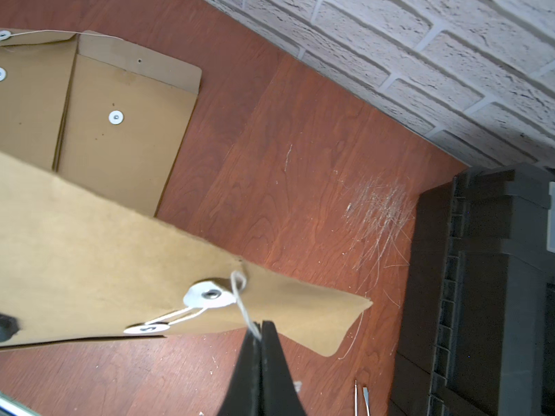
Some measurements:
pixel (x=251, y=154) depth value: 43 cm.
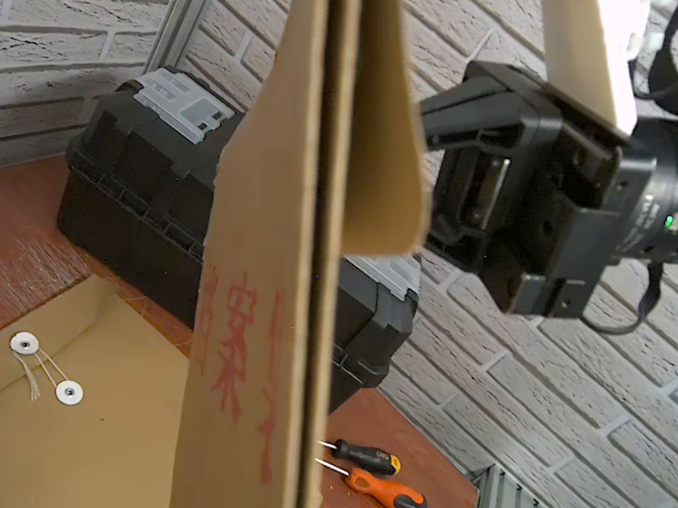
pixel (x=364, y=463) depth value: 64 cm.
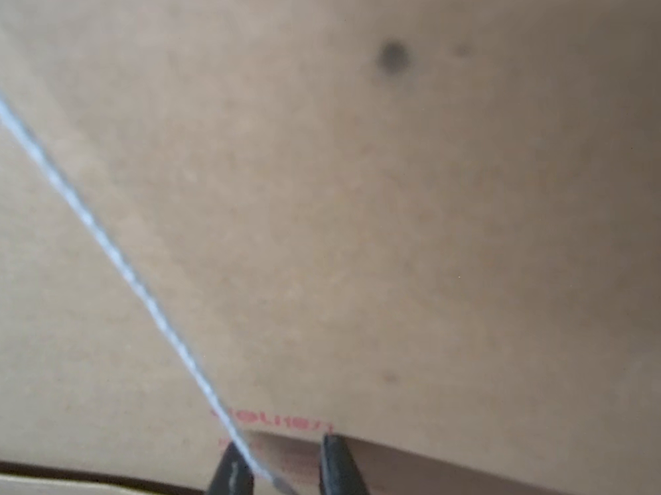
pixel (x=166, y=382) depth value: 8 cm.
